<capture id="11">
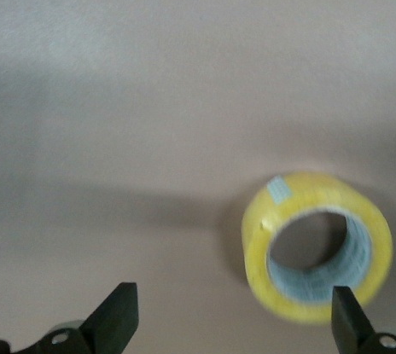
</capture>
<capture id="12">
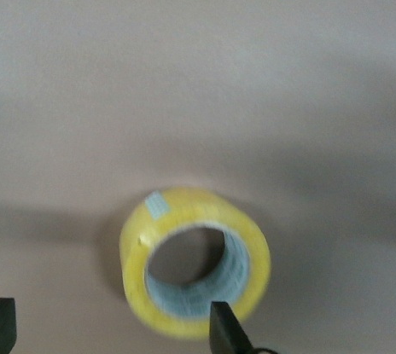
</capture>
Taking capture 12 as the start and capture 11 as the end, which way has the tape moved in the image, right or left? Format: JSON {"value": "right"}
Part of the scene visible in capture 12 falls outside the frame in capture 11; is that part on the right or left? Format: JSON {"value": "right"}
